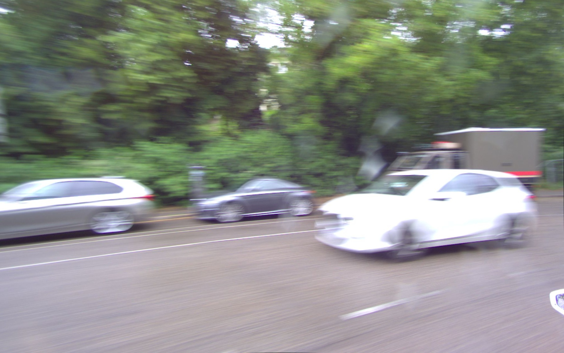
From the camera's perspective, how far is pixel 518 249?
5733 millimetres

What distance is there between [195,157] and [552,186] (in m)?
19.1

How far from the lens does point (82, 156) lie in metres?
12.8

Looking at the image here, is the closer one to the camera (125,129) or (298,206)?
(298,206)

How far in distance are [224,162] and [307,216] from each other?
5.05 m

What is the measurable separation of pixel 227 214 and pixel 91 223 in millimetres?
3590

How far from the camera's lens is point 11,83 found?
32.4ft

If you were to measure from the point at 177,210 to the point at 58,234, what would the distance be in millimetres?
3613

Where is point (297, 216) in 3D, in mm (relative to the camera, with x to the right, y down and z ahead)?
(428, 1176, 9261)

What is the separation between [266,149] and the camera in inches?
542

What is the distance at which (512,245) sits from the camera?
5.87 meters

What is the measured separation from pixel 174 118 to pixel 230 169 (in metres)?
4.09

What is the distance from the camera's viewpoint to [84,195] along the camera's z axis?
7.13m

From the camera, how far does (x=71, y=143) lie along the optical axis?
515 inches

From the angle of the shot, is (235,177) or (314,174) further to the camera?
(314,174)

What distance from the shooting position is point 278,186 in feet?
31.7

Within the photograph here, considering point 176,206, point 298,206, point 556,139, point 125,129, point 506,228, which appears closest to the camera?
point 506,228

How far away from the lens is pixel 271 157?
43.5ft

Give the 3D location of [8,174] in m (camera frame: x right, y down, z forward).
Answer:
(-9.18, -0.13, 9.63)

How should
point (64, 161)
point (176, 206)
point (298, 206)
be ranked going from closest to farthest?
point (298, 206) → point (176, 206) → point (64, 161)

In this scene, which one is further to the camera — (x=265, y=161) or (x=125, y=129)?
(x=125, y=129)

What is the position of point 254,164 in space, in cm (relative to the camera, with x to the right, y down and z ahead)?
(-134, -61, 1319)

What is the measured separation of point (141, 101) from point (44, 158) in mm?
4117
